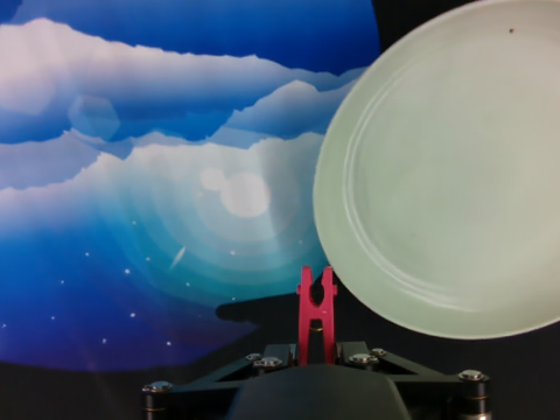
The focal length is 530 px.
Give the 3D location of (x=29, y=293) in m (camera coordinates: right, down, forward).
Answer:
(-0.159, 0.053, 0.350)

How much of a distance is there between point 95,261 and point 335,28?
201 mm

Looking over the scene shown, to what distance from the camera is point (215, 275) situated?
34.1cm

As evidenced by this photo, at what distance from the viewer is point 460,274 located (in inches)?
12.90

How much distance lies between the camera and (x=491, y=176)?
29.8 centimetres

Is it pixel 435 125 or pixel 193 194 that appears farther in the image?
pixel 193 194

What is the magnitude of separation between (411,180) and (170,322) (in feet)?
0.608

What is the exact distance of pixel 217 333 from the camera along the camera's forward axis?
364 mm

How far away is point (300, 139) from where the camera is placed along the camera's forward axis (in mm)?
297

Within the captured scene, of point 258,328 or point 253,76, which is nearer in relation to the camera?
point 253,76

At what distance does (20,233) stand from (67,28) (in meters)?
0.128

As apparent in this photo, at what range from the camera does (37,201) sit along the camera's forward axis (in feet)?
1.044

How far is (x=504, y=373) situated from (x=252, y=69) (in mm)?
282

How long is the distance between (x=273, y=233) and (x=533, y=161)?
6.24 inches

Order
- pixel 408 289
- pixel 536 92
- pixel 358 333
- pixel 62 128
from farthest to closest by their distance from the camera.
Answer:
pixel 358 333
pixel 408 289
pixel 62 128
pixel 536 92

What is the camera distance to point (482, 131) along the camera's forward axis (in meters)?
0.285

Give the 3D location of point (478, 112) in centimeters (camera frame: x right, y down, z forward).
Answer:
(10.8, -5.3, 28.0)

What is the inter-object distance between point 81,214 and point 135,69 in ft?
0.313

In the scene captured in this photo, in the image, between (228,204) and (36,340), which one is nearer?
(228,204)

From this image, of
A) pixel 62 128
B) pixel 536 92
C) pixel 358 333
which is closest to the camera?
pixel 536 92

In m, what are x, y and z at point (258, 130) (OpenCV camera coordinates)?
(-0.012, -0.044, 0.295)

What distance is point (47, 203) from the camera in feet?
1.045

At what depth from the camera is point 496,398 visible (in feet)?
1.277
